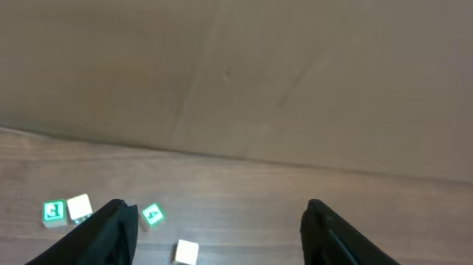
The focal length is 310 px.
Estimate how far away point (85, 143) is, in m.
0.551
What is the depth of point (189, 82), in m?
0.423
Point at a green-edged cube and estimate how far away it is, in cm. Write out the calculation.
Location: (53, 207)
Edge pixels: (53, 201), (55, 226)
Apparent size = √((55 - 53)² + (226 - 201)²) = 25 px
Real size ≈ 3.6 cm
Depth = focal length · real size / apparent size = 310 · 3.6 / 25 = 44.6 cm
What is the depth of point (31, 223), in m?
0.456
